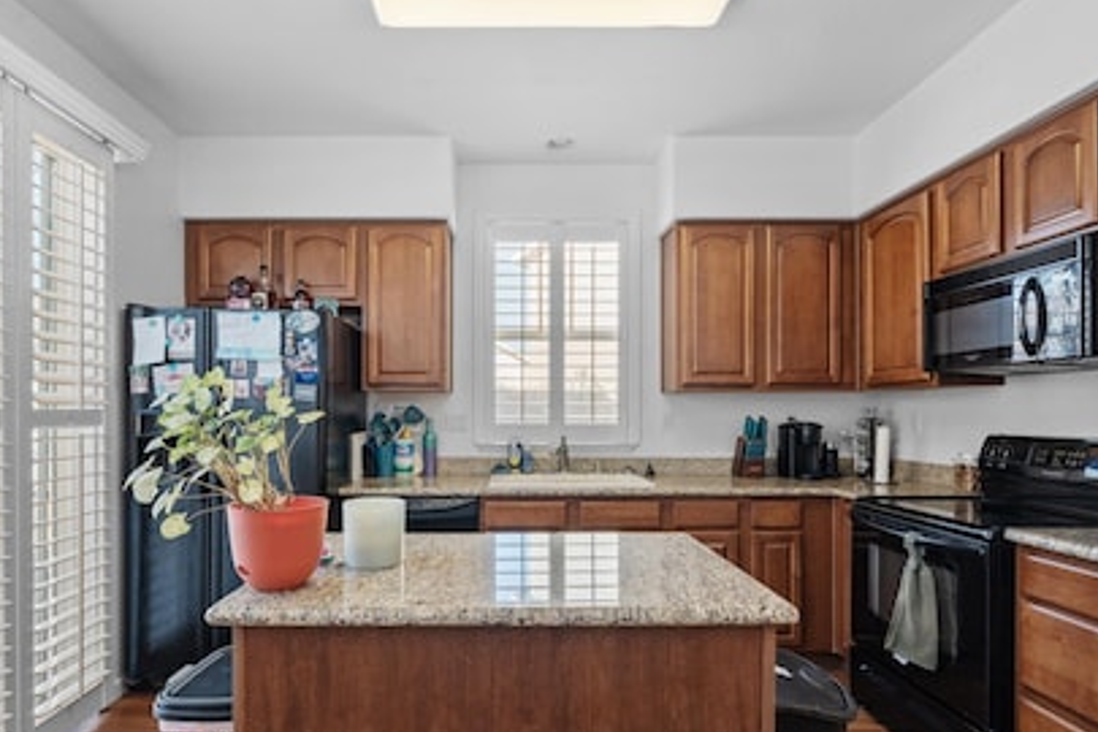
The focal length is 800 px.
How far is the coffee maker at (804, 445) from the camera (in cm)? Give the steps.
Opposite edges: (801, 420), (801, 479)
Actual size ~ 30.4 cm
Apparent size = 479 - 420 = 59 px
Depth = focal length * actual size / apparent size = 800 * 30.4 / 59 = 412.2 cm
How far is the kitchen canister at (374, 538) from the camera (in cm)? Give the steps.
Opposite edges: (375, 496), (375, 570)
Actual size ~ 16.1 cm
Apparent size = 570 - 496 = 74 px
Depth = focal length * actual size / apparent size = 800 * 16.1 / 74 = 174.1 cm
